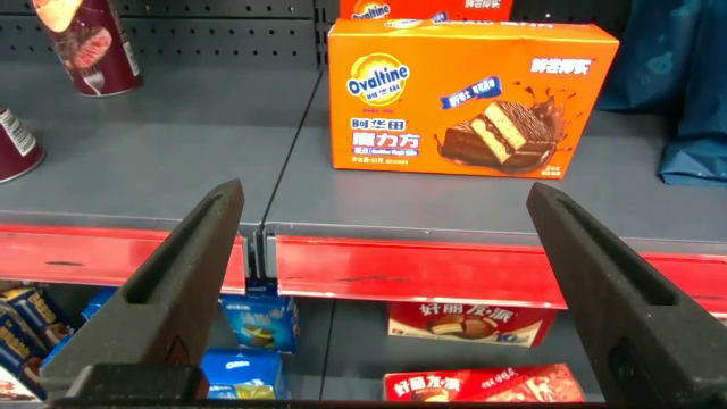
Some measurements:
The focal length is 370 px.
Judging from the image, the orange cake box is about 17.4 cm long.
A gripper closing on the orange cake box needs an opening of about 10.4 cm.
